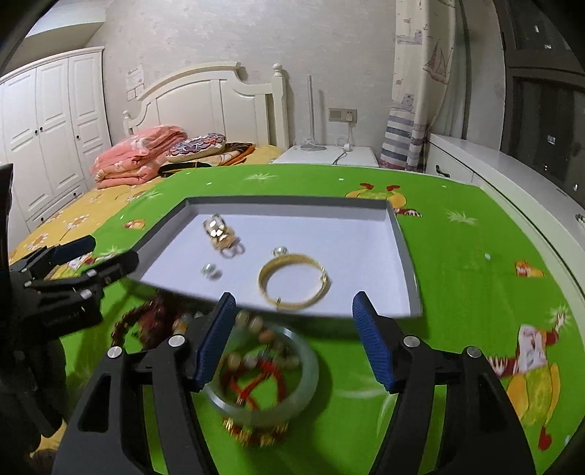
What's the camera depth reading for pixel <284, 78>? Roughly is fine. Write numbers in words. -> One hundred thirteen centimetres.
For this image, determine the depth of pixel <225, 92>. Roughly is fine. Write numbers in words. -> One hundred twenty-two centimetres.
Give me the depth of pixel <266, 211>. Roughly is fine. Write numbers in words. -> Thirty centimetres.
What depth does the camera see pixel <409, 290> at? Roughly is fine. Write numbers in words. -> Sixteen centimetres.
